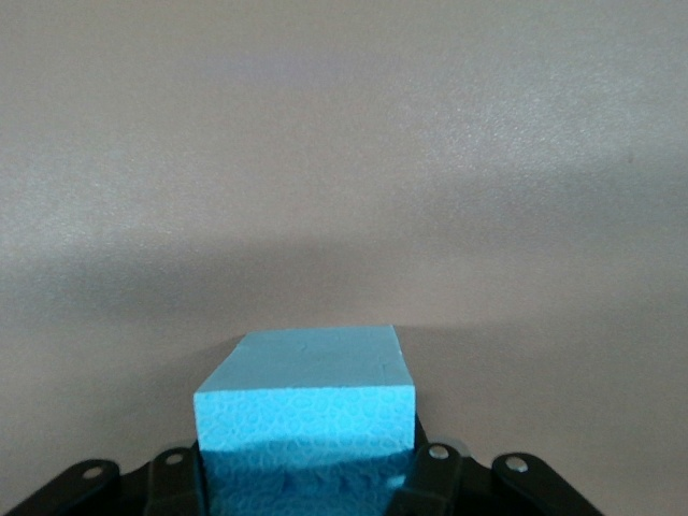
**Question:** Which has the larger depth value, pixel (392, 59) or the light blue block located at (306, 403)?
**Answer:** pixel (392, 59)

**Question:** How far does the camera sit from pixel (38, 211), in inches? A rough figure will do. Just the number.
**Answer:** 6

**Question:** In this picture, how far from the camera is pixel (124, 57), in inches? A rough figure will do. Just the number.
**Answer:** 6

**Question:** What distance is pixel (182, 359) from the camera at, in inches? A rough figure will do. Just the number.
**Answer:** 7

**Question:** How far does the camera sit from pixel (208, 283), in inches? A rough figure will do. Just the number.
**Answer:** 6

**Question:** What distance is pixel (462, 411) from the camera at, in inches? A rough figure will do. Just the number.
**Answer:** 7

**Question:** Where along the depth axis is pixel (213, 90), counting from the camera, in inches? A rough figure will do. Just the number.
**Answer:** 6

